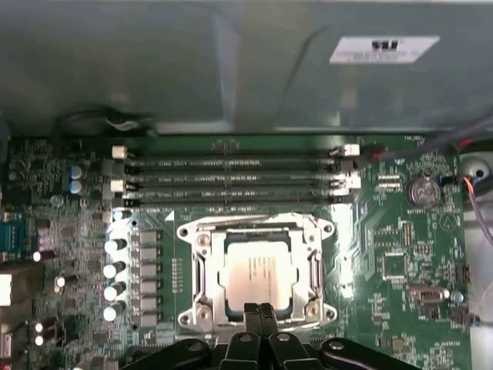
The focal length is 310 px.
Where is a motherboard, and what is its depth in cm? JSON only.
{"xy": [139, 242], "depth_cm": 19.5}
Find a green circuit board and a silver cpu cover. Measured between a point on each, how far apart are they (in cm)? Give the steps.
Green circuit board: pixel (389, 244), depth ≈ 20.3 cm
Silver cpu cover: pixel (257, 258), depth ≈ 19.0 cm
Difference in the image plane ≈ 8.9 cm
Depth difference = 20.3 − 19.0 = 1.3 cm
Total distance = √(difference in the image plane² + depth difference²) = √(8.9² + 1.3²) = 9.0 cm
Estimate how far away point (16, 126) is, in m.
0.17
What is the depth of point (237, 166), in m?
0.20
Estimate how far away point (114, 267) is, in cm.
18.6
